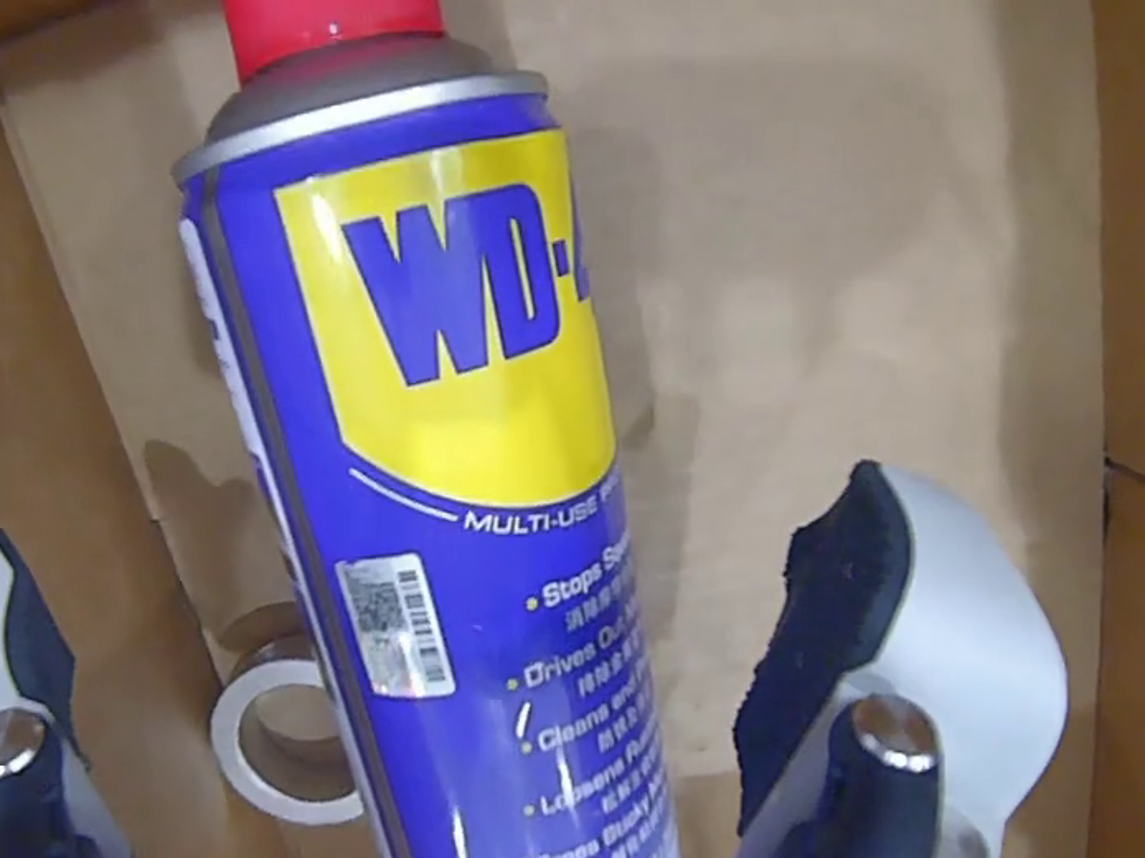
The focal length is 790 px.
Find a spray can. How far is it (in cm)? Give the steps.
Pixel: (434, 438)
Endpoints: (243, 438), (605, 374)
Span in pixels = √((605 - 243)² + (438 - 374)²) = 368 px
Actual span ≈ 5.9 cm
Distance from the camera = focal length · actual span / span in pixels = 790 · 5.9 / 368 = 12.7 cm
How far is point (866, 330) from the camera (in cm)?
16.4
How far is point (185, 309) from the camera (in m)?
0.174
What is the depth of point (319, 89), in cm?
10.5
